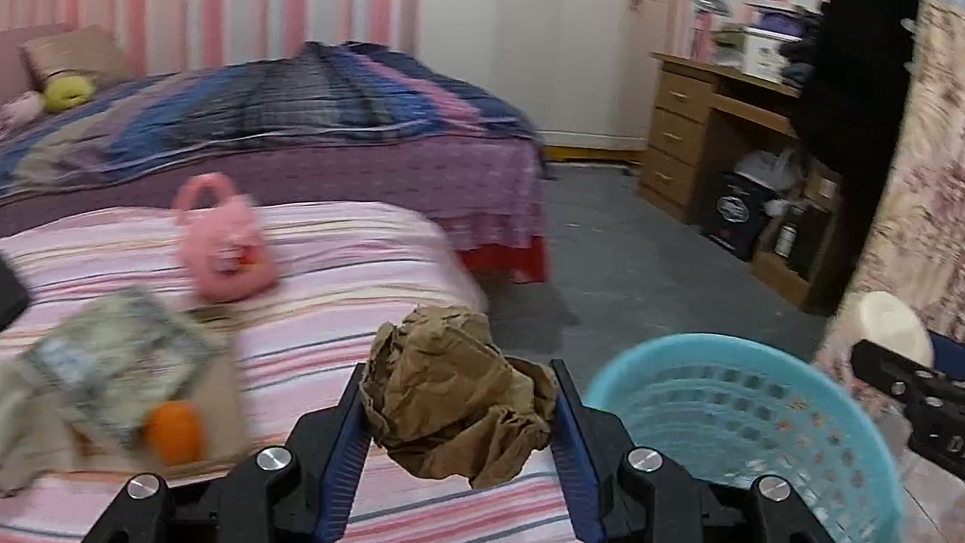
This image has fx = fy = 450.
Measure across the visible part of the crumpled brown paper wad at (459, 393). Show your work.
True size: about 4.0 cm
Edges: (442, 479), (476, 311)
Size in the image = sqrt((476 - 442)^2 + (479 - 311)^2) = 171 px
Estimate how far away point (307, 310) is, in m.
0.325
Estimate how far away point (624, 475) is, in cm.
7.1
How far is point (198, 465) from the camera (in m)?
0.199
